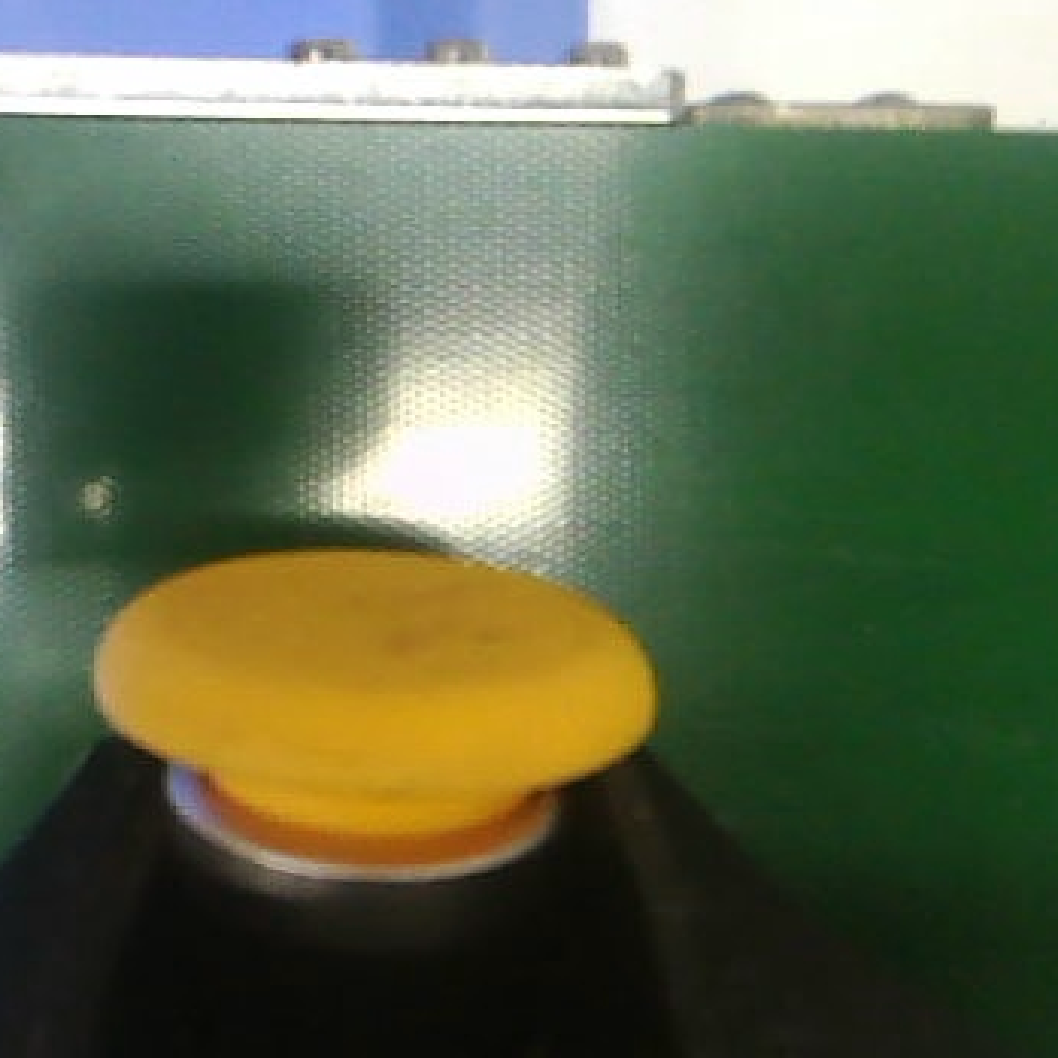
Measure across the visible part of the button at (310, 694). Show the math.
Actual span ≈ 4.4 cm
Edges: (95, 694), (656, 694)
Span in pixels = 656 - 95 = 561 px
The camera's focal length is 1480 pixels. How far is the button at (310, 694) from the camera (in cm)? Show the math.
Depth = focal length × actual span / span in pixels = 1480 × 4.4 / 561 = 11.6 cm
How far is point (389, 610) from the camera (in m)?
0.123
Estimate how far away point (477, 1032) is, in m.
0.108
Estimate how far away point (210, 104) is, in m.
0.145
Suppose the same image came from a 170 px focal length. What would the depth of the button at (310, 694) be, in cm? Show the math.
Depth = focal length × actual span / span in pixels = 170 × 4.4 / 561 = 1.3 cm
